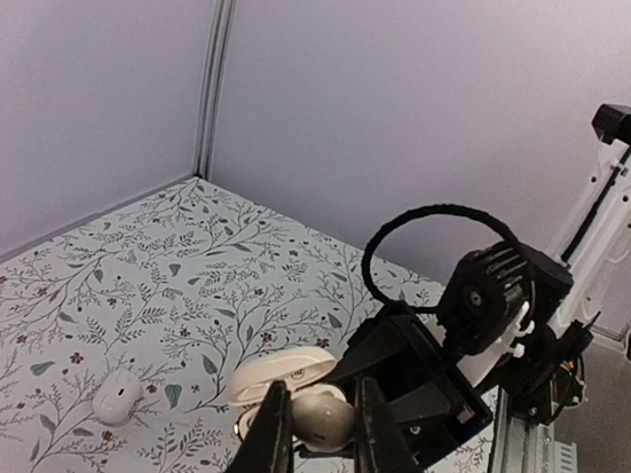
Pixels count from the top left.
Considering the charging case @ column 300, row 368 and the earbud @ column 323, row 419, the one nearest the gripper tips turns out to be the earbud.
